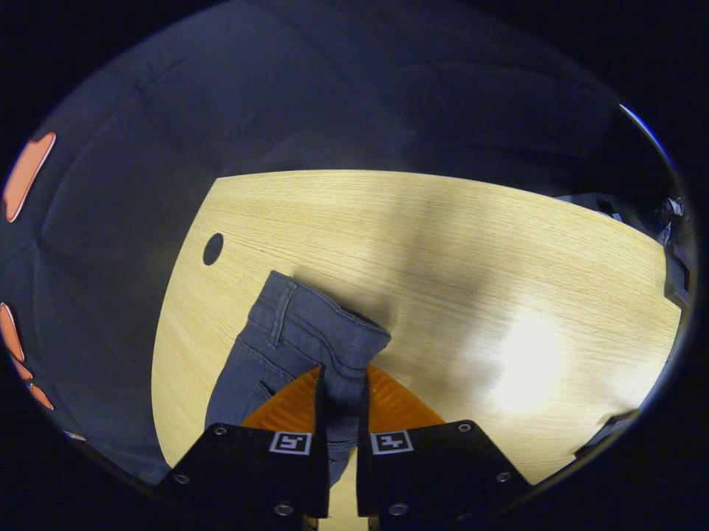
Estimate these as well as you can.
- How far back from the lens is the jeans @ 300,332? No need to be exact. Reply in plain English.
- 17 cm, roughly.
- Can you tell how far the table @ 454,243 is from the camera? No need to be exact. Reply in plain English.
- It's 16 cm away.
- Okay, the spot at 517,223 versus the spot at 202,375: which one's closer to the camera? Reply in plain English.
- The closer one is the spot at 517,223.
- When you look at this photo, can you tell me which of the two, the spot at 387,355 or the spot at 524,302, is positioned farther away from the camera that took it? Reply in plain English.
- It's the spot at 387,355.
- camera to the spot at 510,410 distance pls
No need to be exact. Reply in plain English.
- The camera is 10 cm from the spot at 510,410.
